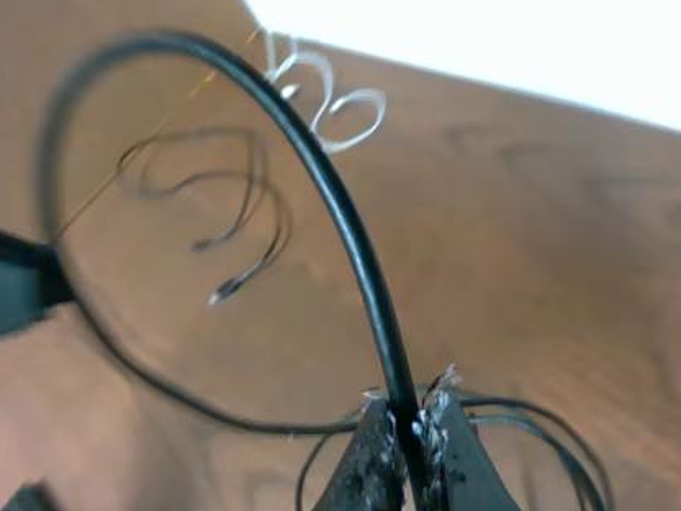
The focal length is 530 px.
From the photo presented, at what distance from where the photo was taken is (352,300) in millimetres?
616

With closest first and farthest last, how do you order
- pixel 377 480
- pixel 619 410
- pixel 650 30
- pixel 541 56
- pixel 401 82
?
pixel 377 480 < pixel 619 410 < pixel 650 30 < pixel 541 56 < pixel 401 82

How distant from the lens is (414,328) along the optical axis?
564 mm

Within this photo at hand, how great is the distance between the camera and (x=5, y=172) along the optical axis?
0.85 m

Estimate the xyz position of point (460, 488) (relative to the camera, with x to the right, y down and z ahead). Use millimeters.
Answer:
(14, 28, 62)

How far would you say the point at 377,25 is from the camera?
0.78 metres

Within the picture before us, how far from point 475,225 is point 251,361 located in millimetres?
303

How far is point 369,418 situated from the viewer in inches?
3.26

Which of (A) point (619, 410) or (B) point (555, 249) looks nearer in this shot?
(A) point (619, 410)

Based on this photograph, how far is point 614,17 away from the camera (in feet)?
1.63

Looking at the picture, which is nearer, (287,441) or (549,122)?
(287,441)

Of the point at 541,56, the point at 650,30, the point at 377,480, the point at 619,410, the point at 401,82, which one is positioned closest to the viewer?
the point at 377,480

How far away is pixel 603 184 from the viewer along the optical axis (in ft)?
1.81

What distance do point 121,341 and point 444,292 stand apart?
1.445 feet

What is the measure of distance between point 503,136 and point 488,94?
0.08 m

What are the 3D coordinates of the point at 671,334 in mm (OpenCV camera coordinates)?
(300, 72, 446)

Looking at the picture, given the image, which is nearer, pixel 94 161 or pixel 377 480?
pixel 377 480

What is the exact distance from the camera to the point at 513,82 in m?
0.67

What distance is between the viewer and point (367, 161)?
72.4 centimetres

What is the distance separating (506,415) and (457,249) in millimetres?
193

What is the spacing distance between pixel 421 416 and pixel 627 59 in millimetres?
573

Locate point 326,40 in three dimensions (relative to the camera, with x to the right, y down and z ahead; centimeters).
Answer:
(-2.1, -36.5, 91.0)

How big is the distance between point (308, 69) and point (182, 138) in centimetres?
24.3
